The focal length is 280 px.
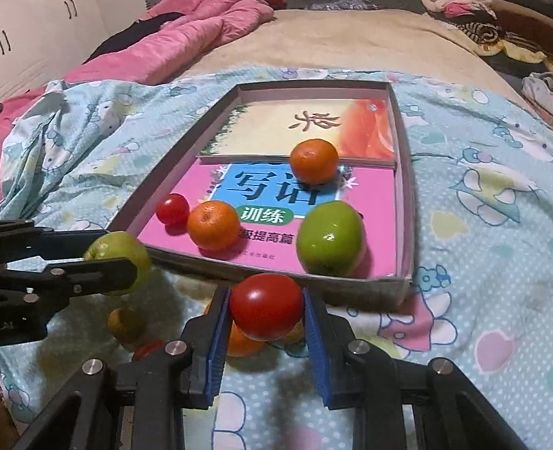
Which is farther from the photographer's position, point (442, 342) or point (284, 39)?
point (284, 39)

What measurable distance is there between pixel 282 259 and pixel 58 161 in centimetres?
39.1

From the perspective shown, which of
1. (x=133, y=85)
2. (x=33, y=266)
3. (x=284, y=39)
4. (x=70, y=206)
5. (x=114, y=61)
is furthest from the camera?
(x=284, y=39)

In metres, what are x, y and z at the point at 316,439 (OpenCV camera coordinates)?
(0.022, 0.114, 0.117)

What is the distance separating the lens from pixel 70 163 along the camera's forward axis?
0.351m

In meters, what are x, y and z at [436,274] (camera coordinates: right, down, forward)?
(0.108, 0.034, 0.166)

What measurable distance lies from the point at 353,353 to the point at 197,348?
0.047 meters

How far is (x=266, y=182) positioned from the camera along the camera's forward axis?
0.255m

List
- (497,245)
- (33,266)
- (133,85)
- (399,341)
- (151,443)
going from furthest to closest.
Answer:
(133,85), (33,266), (497,245), (399,341), (151,443)

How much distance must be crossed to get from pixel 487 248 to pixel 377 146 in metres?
0.141

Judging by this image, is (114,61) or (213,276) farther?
(114,61)

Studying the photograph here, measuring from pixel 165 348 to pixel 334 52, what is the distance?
2.216 feet

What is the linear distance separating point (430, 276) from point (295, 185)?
13.7cm

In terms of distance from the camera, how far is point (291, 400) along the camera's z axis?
13.9cm

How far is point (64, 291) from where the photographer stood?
10.4cm

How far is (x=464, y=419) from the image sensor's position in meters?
0.048

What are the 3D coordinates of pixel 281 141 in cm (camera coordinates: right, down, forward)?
(0.6, -8.7, 28.3)

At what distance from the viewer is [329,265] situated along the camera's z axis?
0.154 meters

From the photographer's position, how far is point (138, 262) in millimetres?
154

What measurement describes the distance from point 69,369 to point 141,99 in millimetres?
490

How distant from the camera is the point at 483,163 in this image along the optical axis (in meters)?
0.218

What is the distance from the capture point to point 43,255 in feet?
0.452

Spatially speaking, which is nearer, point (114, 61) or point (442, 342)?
point (442, 342)
